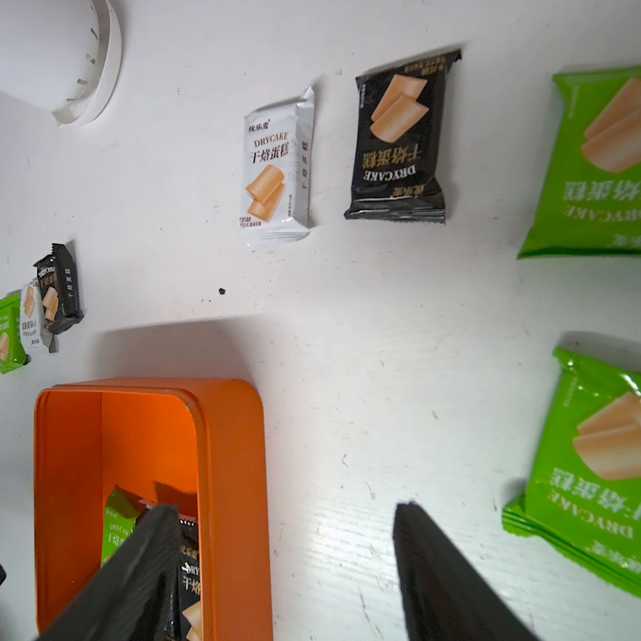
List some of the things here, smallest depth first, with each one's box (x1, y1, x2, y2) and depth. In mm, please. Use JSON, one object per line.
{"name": "black snack packet", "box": [345, 49, 462, 223], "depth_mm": 186}
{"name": "orange plastic box", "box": [34, 379, 272, 641], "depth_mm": 190}
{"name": "black snack packet", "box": [177, 519, 202, 641], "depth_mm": 223}
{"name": "white snack packet", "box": [240, 87, 315, 246], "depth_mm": 225}
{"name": "green snack packet", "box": [101, 488, 140, 566], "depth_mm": 279}
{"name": "black snack packet", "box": [34, 243, 82, 334], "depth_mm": 355}
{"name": "white snack packet", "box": [19, 279, 51, 353], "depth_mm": 381}

